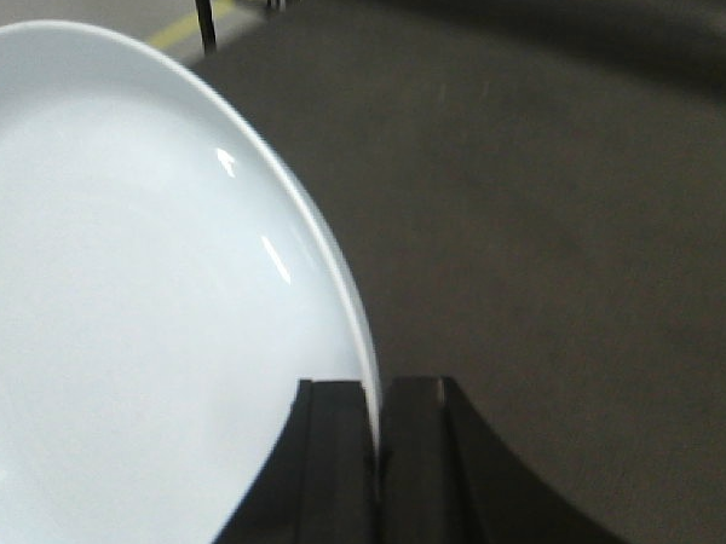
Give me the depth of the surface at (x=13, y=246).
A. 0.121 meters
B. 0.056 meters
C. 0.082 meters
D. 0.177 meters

D

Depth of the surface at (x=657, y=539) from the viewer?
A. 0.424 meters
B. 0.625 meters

A

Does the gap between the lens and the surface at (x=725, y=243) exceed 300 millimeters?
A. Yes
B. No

A

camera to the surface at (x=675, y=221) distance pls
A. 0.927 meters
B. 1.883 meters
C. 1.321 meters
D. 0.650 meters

D

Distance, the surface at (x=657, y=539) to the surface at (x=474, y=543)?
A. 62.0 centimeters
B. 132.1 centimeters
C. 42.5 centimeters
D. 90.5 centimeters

C

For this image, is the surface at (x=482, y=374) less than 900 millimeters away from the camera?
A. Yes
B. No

A

